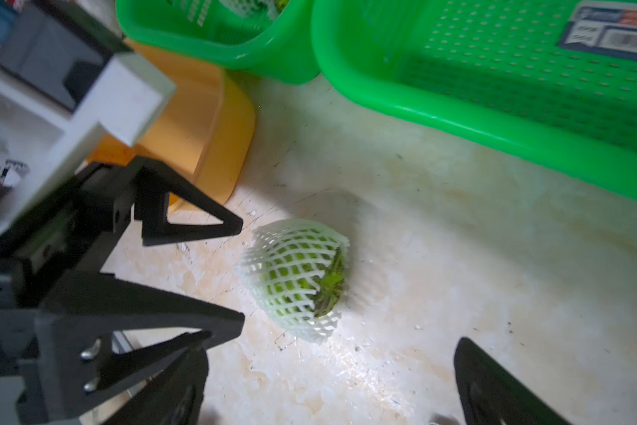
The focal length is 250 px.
Prompt: How far should you strafe to line up with the label near (617, 29)?
Response: 8.0 in right

Prompt: Going 2 in along the direction the fingers point: short of the label near (617, 29) still?
Response: Yes

Prompt: From the end effector's own viewpoint, up or down to point at the label near (617, 29)?
Response: Up

